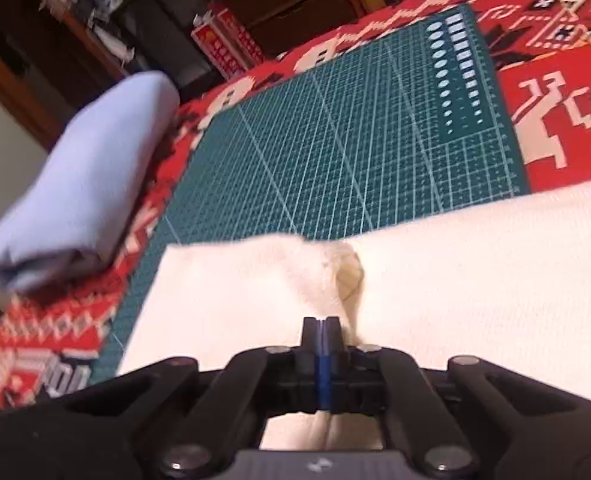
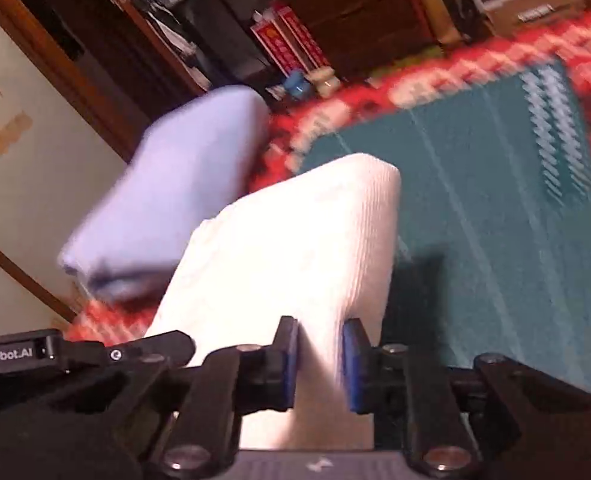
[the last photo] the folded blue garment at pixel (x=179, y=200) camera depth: 44.7 centimetres
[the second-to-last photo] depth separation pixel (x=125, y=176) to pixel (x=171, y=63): 190.0 centimetres
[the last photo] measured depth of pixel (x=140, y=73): 236.3 centimetres
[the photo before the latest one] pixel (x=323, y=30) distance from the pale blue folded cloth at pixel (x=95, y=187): 146.5 centimetres
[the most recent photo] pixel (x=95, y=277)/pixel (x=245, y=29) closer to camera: Pixel (x=95, y=277)
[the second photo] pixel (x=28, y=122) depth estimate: 139.5 centimetres
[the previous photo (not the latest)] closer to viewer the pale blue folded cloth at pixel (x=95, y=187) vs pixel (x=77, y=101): The pale blue folded cloth at pixel (x=95, y=187)
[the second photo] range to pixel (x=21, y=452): 5.1 centimetres
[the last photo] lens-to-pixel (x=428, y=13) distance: 143.2 centimetres
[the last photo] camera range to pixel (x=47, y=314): 136.7 centimetres
